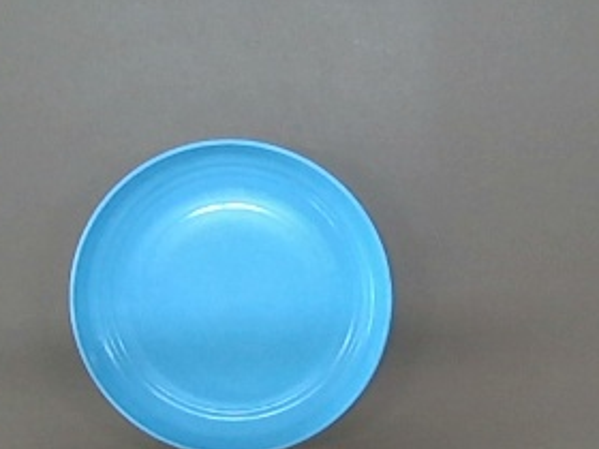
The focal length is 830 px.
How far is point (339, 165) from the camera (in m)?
0.52
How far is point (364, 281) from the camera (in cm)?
51.8
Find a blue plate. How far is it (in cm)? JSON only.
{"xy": [229, 272], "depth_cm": 52.6}
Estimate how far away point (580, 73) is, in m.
0.51
